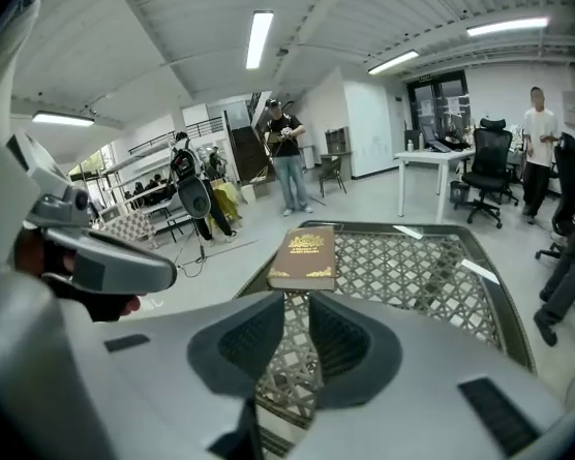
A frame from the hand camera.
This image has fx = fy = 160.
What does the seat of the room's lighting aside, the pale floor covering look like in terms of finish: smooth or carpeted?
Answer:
Smooth, hard flooring
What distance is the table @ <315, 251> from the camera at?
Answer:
Approximately 0.39 m
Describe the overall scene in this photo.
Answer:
The photo shows a bright indoor workspace with white walls, ceiling strip lights and a pale floor. Several people are standing around the room, with desks and office chairs on the right. Gripper jaws are in the foreground, in front of a low surface with a patterned top.
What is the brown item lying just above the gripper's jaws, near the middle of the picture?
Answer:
It is a thick brown book with gold decoration on its cover.
